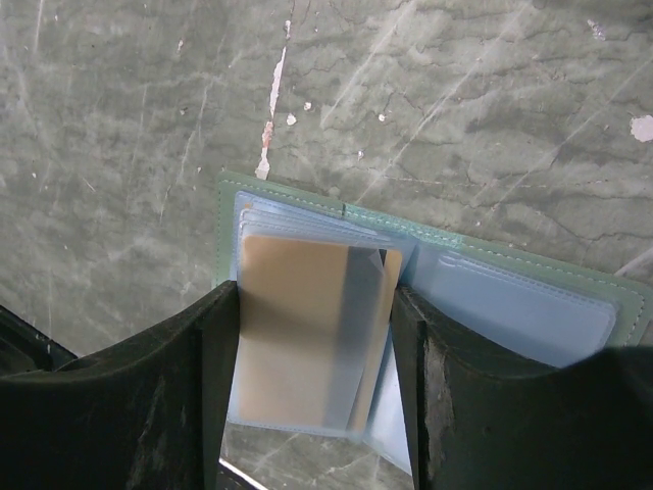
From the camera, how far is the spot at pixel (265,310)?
14.2cm
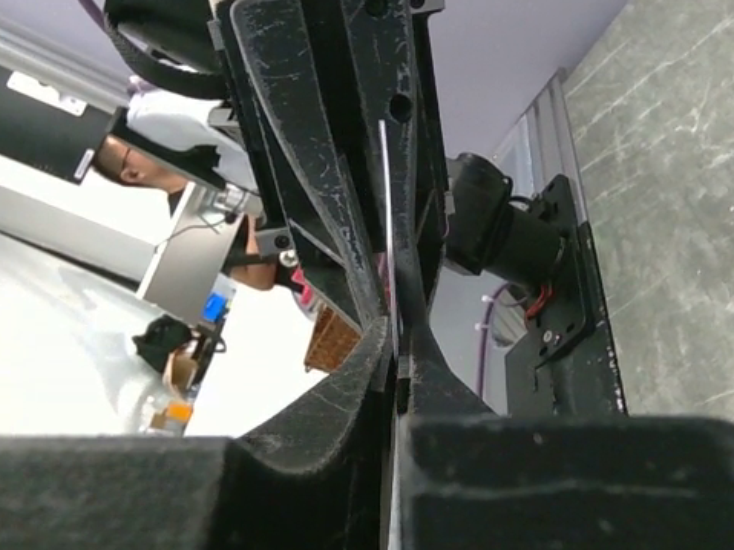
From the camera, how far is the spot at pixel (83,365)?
289.1cm
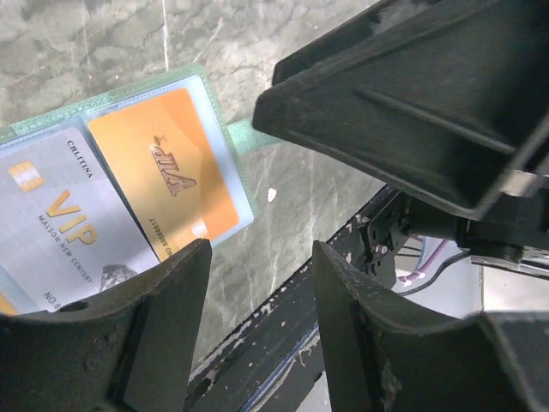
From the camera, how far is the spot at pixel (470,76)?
9.7cm
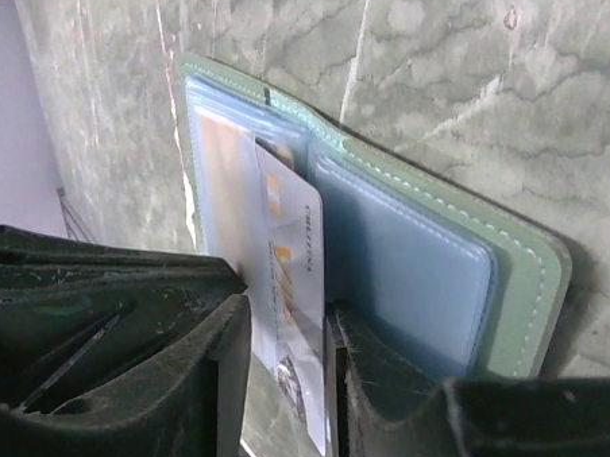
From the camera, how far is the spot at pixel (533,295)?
9.5cm
